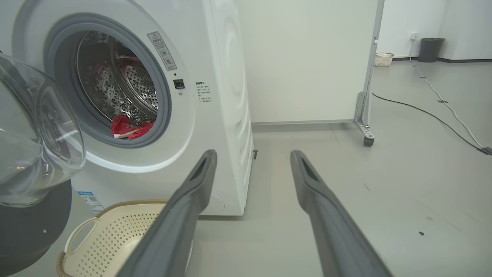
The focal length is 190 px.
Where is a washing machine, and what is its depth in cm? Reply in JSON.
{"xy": [135, 35], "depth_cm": 38.9}
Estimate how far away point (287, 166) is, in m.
0.891
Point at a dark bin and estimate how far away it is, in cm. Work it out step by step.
Position in the image: (431, 44)
Edge pixels: (429, 62), (433, 38)
Size in pixels = √((433 - 429)² + (62 - 38)²) = 24 px
Physical size ≈ 26.1 cm
Distance = focal length × physical size / size in pixels = 190 × 26.1 / 24 = 206.6 cm
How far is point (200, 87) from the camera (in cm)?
41.7
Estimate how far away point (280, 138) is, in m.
1.117
